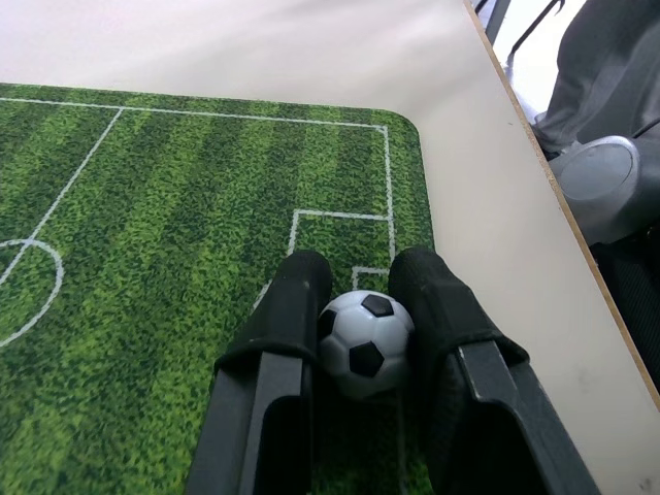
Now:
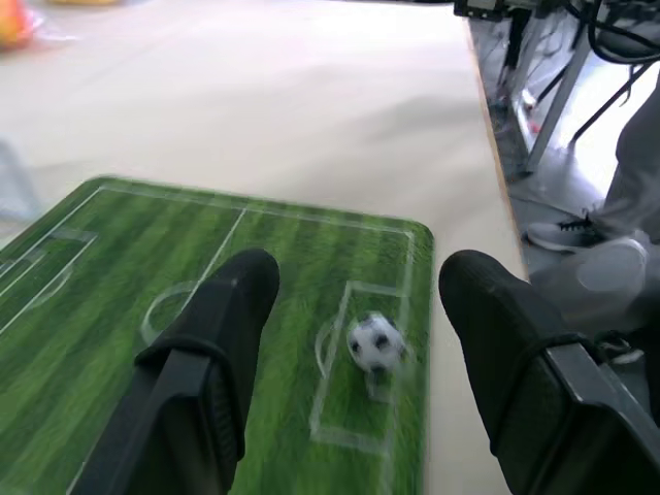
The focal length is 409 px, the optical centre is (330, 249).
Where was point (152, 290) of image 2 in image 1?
out of view
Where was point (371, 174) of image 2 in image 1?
[312, 52]
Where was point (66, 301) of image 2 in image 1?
out of view
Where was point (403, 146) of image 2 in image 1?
[352, 17]
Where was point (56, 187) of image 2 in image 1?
out of view
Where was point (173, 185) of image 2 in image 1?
[1, 80]
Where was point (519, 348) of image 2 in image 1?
on the gripper
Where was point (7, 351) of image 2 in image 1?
out of view
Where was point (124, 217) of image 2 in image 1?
out of view
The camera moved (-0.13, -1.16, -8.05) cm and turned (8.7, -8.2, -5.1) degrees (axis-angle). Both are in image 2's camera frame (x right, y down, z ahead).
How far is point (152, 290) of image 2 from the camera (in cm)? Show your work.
Same point in image 1: out of view, so can't triangulate
Depth by eye ≈ 21.0 cm
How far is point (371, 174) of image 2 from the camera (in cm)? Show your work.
Same point in image 1: (312, 52)
Lens distortion: small
Corrected for the turn = (312, 52) rotated by (-8.7, 8.2, 5.1) degrees = (384, 125)
Disparity in y = 125 - 174 = -49 px
Pixels from centre = 125 - 249 = -124 px
Depth = (focal length · move down - pixels from centre · move ahead) / disparity = (409 · (-1.16) - (-124) · (-8.05)) / (-49) = (-474.44 - 998.2) / (-49) = -1472.64 / (-49) = 30.1 cm
